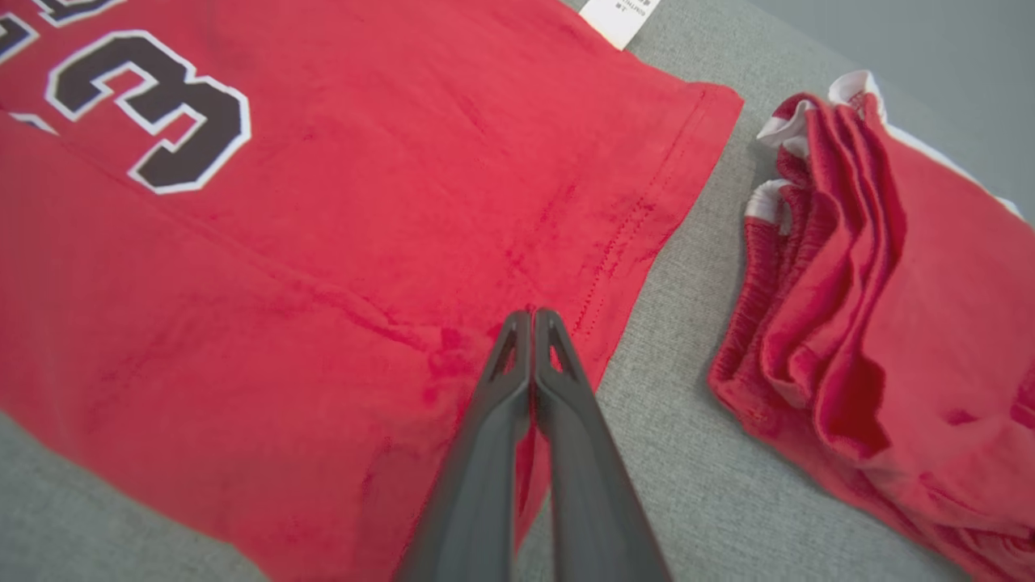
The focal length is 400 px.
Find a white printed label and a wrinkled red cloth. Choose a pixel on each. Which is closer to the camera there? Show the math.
White printed label: at (605, 21), depth: about 18.0 cm
Wrinkled red cloth: at (871, 374), depth: about 10.4 cm
Depths: 10.4 < 18.0
Answer: wrinkled red cloth
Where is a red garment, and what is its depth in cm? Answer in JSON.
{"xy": [425, 166], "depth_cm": 14.5}
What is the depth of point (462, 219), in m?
0.142
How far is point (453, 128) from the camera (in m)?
0.152
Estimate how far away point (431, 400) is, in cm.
11.9
